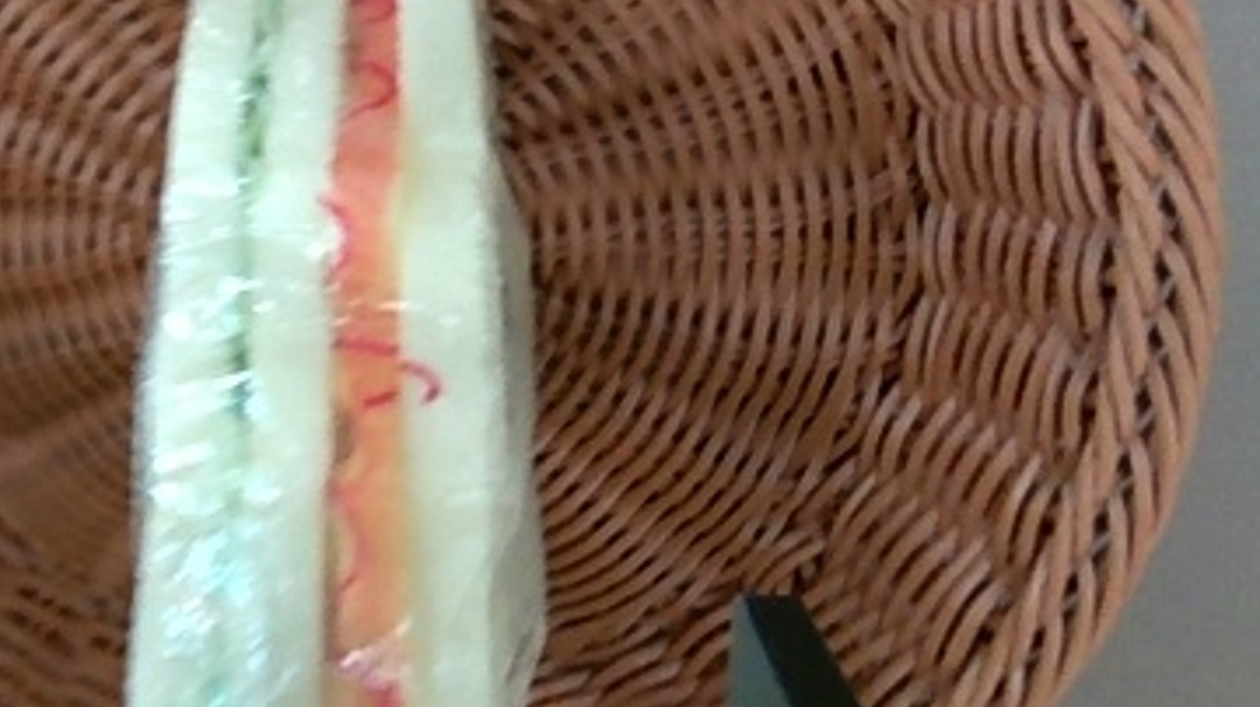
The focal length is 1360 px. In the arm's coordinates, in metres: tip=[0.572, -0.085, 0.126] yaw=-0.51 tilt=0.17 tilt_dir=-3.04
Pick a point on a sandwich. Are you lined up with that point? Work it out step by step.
Sandwich: pixel (337, 411)
Spot straight below the gripper: (373, 529)
Gap right in the picture ≈ -0.007 m
Gap up in the picture ≈ 0.012 m
Picture right, in the arm's axes = (cos(yaw), sin(yaw)) = (cos(-0.51), sin(-0.51)) = (0.873, -0.488)
Picture up, in the arm's axes = (-sin(yaw), cos(yaw)) = (0.488, 0.873)
Move = gap right · picture right + gap up · picture up = -0.007 · (0.873, -0.488) + 0.012 · (0.488, 0.873) = (0.000, 0.014) m
New position = tip + move = (0.572, -0.085) + (0.000, 0.014) = (0.572, -0.071) m
Length of the move = √(0.000² + 0.014²) = 0.014 m
Lined up (within 0.02 m)? 0.014 < 0.02, so yes
